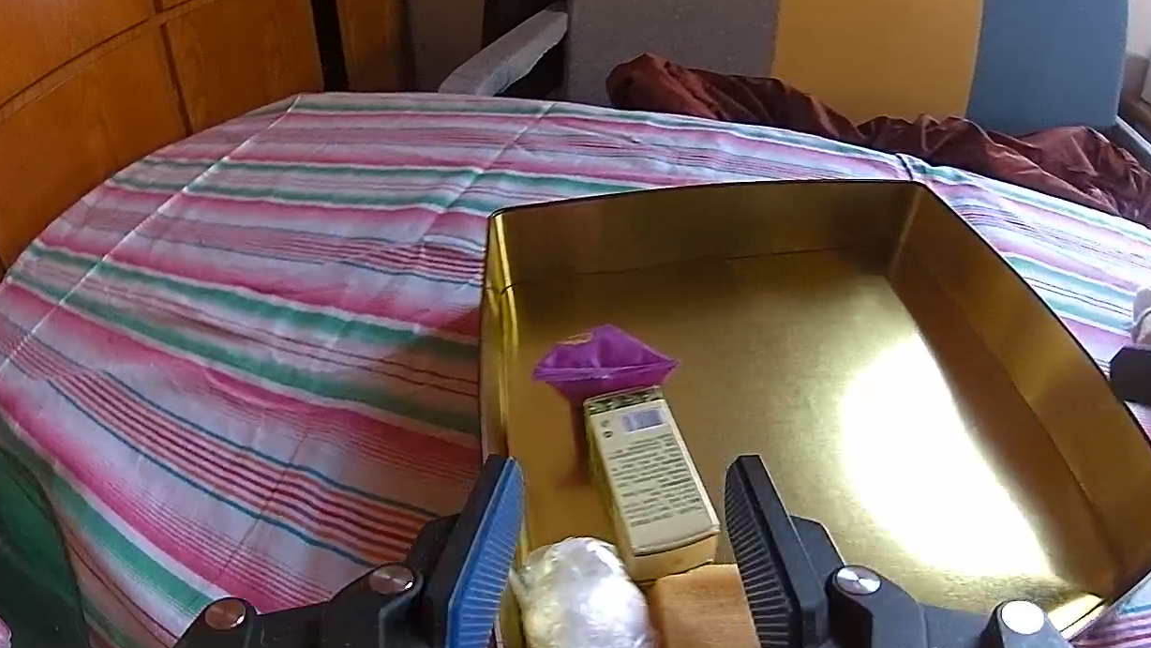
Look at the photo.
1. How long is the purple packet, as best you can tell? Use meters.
0.048 m
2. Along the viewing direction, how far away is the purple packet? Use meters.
0.234 m
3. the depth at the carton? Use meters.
0.194 m
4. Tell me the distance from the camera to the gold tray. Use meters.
0.208 m
